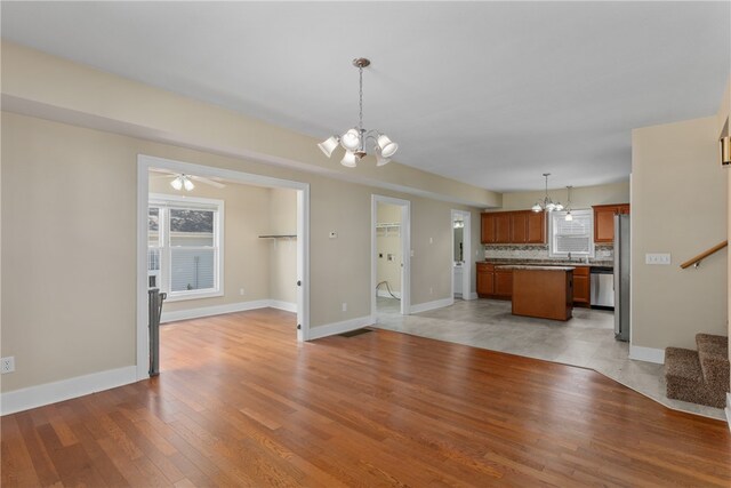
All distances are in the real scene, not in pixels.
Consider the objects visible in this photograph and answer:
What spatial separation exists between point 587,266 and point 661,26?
615cm

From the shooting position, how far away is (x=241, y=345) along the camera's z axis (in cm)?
481

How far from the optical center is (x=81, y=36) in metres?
2.43

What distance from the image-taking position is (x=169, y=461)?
2.24m

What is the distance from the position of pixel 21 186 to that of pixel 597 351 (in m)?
6.10

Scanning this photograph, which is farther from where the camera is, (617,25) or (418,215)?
(418,215)

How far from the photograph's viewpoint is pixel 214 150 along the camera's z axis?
3.94 m

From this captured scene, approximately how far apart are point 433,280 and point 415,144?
3.56 metres

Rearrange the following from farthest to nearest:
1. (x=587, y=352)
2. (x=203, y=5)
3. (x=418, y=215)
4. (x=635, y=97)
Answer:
(x=418, y=215) → (x=587, y=352) → (x=635, y=97) → (x=203, y=5)

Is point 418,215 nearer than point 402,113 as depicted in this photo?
No

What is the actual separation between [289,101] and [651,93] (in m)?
3.29

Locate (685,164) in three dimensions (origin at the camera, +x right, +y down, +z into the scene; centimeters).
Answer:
(343, -86, 392)

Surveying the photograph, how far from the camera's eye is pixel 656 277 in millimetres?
4062

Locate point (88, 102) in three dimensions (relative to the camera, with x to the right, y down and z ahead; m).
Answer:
(-2.18, -1.11, 2.88)

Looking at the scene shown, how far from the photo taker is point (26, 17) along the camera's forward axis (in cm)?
224

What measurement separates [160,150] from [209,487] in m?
3.13

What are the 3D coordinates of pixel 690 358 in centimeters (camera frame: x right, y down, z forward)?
(311, 109, 350)

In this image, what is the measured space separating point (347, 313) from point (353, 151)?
11.3ft

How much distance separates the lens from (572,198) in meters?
8.41

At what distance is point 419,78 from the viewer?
3004 mm

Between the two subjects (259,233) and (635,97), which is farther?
(259,233)

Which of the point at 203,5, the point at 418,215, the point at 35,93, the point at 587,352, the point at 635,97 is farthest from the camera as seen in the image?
the point at 418,215

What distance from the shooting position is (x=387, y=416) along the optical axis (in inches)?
111
